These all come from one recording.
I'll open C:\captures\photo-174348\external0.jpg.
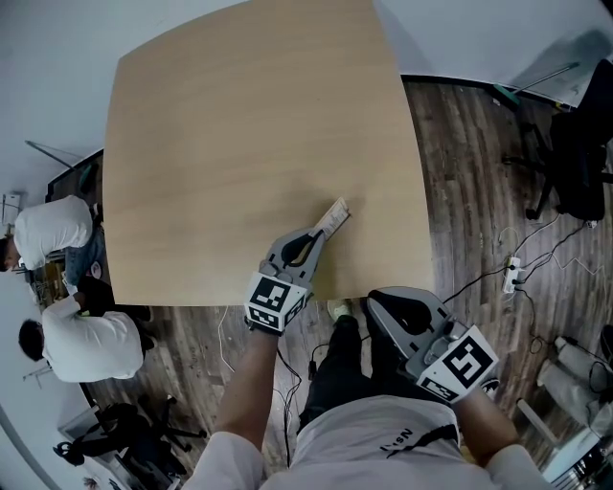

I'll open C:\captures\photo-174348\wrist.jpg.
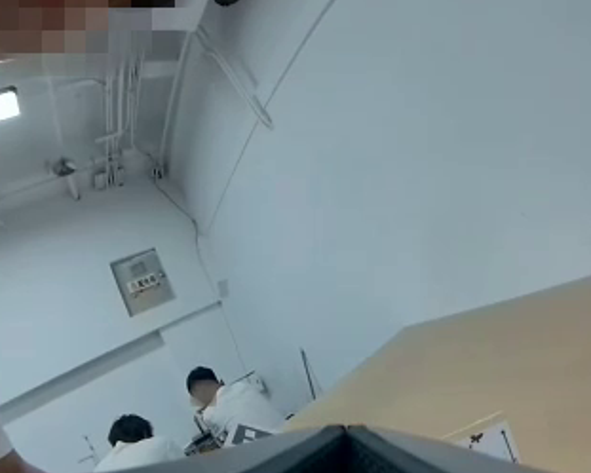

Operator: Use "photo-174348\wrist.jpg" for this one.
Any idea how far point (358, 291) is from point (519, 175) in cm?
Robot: About 86.5 cm
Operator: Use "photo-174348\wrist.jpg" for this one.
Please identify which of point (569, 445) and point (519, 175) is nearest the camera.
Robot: Point (569, 445)
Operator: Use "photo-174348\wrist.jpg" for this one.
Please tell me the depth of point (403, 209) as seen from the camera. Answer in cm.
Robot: About 104.5 cm
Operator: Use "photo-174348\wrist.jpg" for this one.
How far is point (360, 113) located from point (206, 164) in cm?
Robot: About 150.5 cm
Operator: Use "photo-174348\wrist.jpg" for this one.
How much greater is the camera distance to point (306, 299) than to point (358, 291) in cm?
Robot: About 35.1 cm
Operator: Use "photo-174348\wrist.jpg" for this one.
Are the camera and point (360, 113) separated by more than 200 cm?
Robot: Nope
